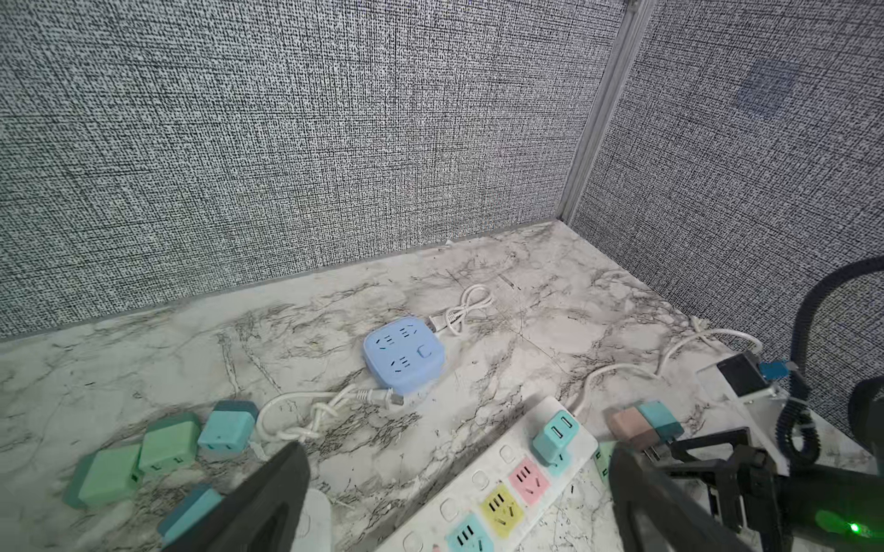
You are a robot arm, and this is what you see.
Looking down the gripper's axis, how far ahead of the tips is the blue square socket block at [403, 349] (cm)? 27.2 cm
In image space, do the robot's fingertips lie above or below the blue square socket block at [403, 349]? below
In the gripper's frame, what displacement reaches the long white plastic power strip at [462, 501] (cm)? right by 1.0 cm; down by 22.7 cm; forward by 11.5 cm
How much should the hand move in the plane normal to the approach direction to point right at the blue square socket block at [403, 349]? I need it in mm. left by 65 mm; down by 179 mm
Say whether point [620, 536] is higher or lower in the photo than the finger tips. lower
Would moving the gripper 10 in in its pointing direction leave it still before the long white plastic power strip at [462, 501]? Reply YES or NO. NO
